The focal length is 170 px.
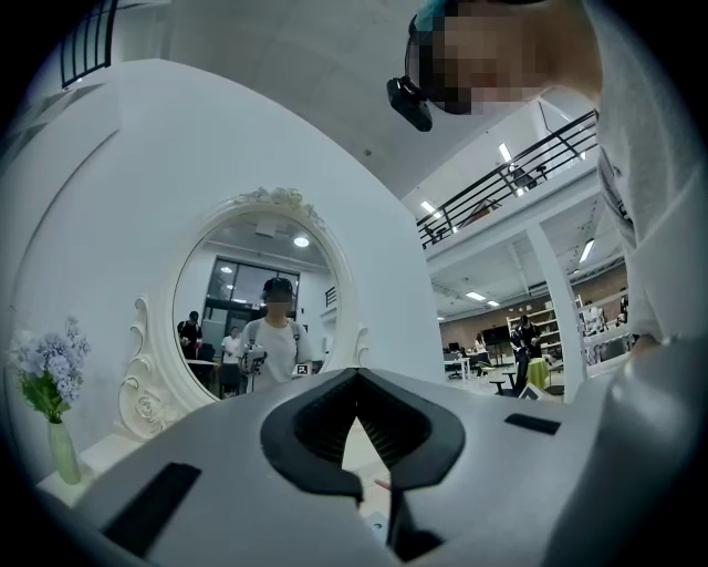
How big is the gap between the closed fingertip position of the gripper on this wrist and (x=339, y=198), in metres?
0.69

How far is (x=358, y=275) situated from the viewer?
0.58 meters

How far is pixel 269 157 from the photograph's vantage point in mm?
518

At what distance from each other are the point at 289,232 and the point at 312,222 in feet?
0.27

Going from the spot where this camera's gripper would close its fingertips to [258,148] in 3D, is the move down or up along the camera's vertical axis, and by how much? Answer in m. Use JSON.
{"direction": "up", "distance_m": 0.587}

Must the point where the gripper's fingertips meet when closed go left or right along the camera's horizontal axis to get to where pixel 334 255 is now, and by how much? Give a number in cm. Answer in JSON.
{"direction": "left", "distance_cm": 7.5}

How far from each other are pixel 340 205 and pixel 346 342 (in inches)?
20.73

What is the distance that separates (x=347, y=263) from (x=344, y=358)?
29.7 cm

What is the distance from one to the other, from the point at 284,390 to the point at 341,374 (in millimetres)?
34

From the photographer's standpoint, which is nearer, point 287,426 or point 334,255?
point 287,426

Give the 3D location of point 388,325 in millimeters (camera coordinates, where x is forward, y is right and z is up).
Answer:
(598, 125, -155)

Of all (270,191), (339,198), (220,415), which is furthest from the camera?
(339,198)

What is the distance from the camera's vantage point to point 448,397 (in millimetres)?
61

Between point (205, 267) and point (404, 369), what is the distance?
2.334ft

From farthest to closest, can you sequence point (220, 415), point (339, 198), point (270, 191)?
1. point (339, 198)
2. point (270, 191)
3. point (220, 415)

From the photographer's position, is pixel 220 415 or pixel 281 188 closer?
pixel 220 415

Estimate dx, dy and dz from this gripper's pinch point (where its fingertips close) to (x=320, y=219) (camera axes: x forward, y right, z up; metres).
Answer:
(0.424, -0.124, 0.265)

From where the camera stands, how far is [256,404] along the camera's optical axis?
5.6 cm

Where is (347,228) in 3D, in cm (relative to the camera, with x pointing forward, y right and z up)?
(62.8, -2.7, 21.0)

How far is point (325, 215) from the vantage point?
580 millimetres

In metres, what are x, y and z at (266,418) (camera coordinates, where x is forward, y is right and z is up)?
(0.049, -0.034, -0.051)

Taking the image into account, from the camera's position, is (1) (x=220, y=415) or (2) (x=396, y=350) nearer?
(1) (x=220, y=415)

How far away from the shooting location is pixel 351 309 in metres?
0.51

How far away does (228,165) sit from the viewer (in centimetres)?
41.7

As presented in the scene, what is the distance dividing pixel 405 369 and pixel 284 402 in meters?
0.63

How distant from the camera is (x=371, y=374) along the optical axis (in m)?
0.09

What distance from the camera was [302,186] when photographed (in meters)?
0.56
